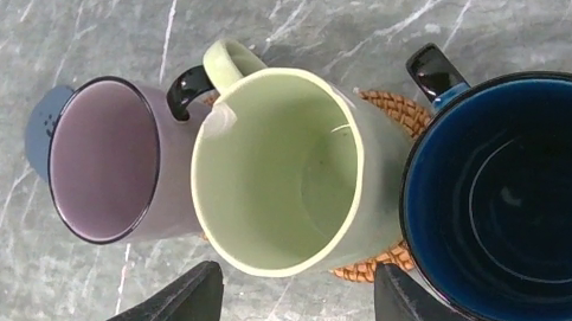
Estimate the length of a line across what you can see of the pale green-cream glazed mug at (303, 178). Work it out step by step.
True span ≈ 8.6 cm
Opposite edges: (276, 67), (326, 267)
Apparent span = √((326 - 276)² + (267 - 67)²) = 206 px
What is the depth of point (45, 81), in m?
0.451
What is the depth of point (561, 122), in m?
0.217
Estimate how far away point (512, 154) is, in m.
0.247
